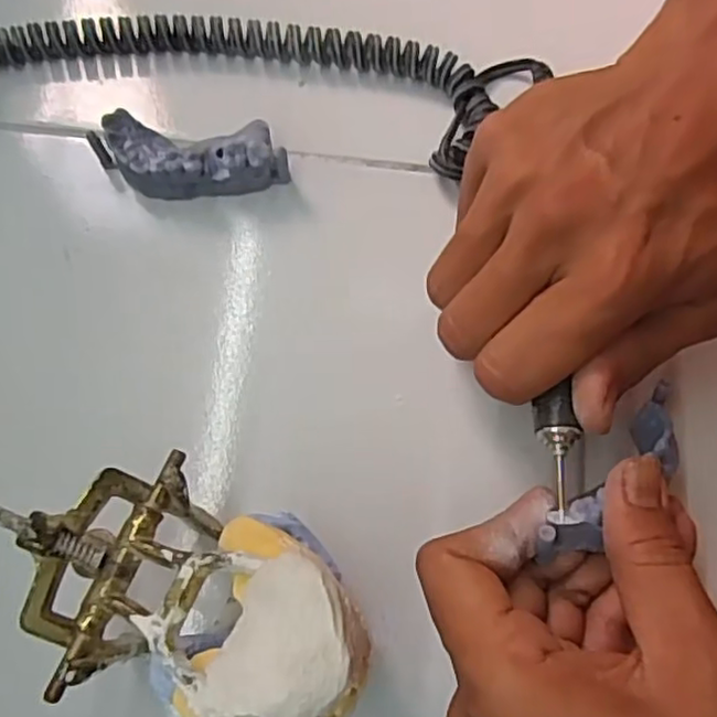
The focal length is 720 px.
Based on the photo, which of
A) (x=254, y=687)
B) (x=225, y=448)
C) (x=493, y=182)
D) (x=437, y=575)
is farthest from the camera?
(x=225, y=448)

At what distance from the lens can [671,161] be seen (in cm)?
23.4

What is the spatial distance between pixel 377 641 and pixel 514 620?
70 millimetres

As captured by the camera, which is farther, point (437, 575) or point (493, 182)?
point (493, 182)

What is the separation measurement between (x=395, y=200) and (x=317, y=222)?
0.035 meters

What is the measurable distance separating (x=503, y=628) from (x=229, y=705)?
7.9 centimetres

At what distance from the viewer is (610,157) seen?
23.5cm

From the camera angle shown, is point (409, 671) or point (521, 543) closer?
point (521, 543)

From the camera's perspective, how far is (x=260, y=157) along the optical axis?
11.68 inches

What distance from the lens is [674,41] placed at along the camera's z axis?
26.4 centimetres

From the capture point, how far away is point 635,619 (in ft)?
0.685

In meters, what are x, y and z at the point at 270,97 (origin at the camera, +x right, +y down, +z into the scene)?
(-0.040, -0.118, 0.332)

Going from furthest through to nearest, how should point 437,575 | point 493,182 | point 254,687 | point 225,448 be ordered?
1. point 225,448
2. point 493,182
3. point 437,575
4. point 254,687

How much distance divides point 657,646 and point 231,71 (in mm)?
287

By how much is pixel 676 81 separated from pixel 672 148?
0.029 metres

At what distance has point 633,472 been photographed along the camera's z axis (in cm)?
22.7

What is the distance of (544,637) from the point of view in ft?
0.671

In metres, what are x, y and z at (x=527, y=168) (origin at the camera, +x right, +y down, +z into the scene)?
(0.056, -0.062, 0.240)

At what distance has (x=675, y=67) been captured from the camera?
0.254 m

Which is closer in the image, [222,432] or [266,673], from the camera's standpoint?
[266,673]

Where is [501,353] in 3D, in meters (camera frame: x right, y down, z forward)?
(0.048, -0.001, 0.241)

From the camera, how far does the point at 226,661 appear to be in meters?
0.192

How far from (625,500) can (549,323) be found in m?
0.061
